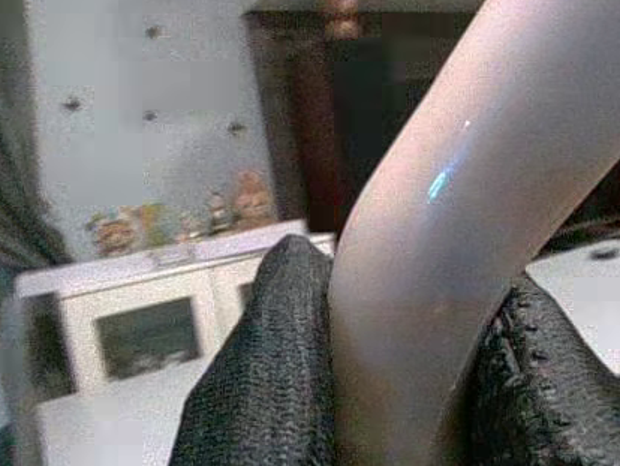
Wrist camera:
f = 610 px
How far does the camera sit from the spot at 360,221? about 0.078 m
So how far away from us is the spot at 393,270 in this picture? about 0.070 m
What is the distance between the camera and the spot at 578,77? about 0.063 m
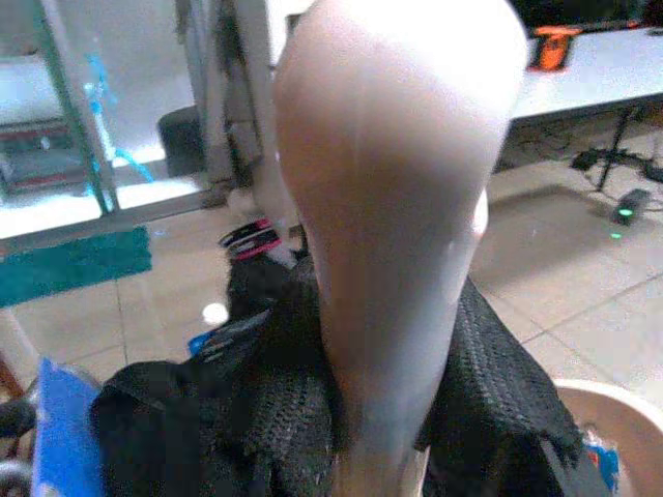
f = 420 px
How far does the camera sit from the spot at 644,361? about 1.002 m
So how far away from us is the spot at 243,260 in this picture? about 0.951 m
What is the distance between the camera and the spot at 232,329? about 0.846 m
